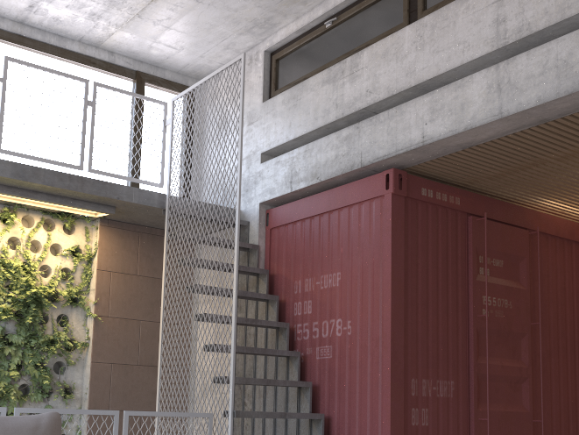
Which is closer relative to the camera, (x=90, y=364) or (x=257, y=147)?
(x=90, y=364)

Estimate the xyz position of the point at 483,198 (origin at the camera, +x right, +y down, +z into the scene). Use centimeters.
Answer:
(189, -17, 764)

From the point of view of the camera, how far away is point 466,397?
23.1ft

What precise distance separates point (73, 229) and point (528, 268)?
4872 mm

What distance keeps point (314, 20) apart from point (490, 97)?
2.68 meters

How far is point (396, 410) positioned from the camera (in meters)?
6.42

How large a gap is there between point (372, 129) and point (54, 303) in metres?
3.82

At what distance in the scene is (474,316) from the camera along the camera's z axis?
7233 mm

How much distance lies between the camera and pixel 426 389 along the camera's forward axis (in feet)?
22.1

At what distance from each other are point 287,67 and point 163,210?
206 centimetres

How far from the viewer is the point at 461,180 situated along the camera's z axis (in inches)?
292

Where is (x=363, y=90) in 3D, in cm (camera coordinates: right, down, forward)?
(68, -115, 726)

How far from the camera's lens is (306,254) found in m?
7.71

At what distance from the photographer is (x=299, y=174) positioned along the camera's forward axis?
784 cm

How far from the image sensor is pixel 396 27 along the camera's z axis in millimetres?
7164

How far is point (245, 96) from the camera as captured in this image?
29.3ft

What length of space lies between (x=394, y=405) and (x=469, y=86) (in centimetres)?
266

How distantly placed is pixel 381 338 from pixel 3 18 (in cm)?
529

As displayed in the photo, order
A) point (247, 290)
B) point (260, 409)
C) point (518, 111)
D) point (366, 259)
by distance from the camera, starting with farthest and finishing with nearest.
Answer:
point (247, 290), point (260, 409), point (366, 259), point (518, 111)

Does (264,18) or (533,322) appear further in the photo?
(264,18)

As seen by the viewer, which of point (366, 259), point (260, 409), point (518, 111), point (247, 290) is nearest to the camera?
point (518, 111)

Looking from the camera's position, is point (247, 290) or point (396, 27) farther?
point (247, 290)

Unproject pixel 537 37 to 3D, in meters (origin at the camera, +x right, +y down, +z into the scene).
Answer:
(1.82, -1.31, 5.89)
